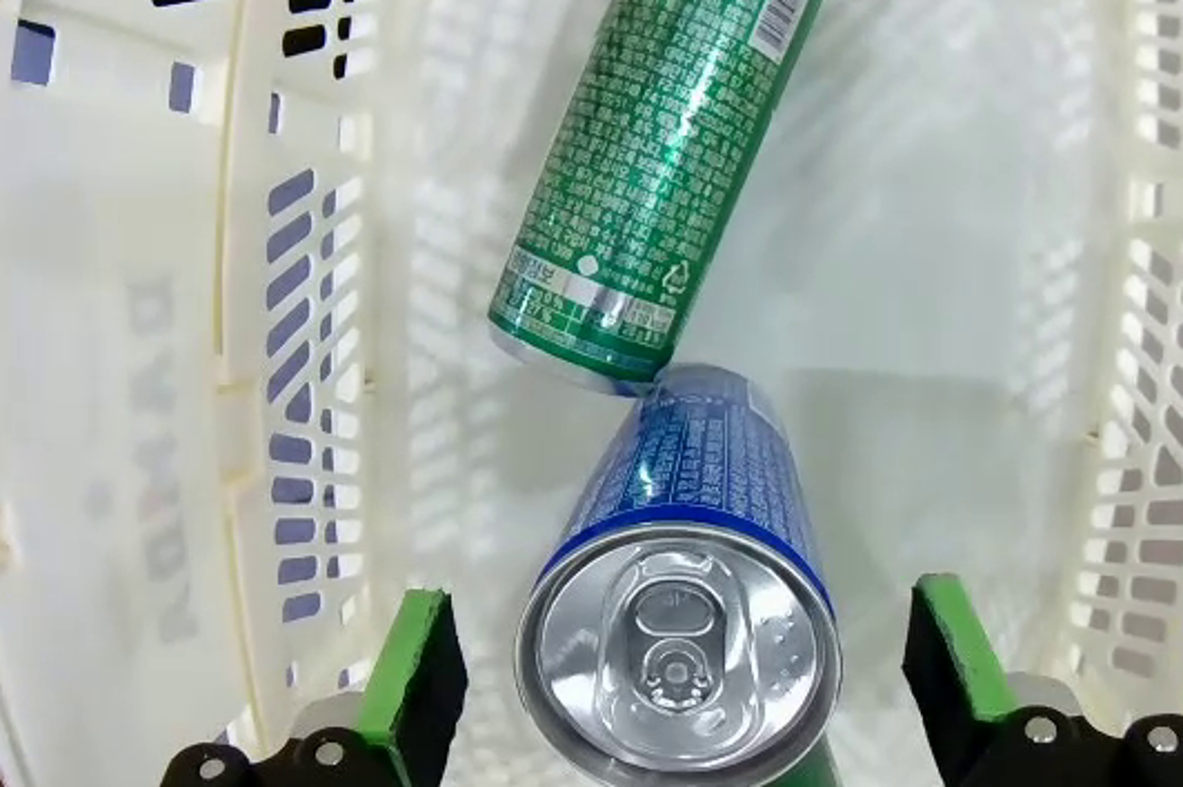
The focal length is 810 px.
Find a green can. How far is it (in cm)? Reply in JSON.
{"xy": [659, 121], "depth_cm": 18.6}
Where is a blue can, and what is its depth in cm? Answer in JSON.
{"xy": [677, 643], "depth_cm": 12.0}
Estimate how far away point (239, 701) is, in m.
0.163
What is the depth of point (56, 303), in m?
0.101
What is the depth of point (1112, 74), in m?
0.221
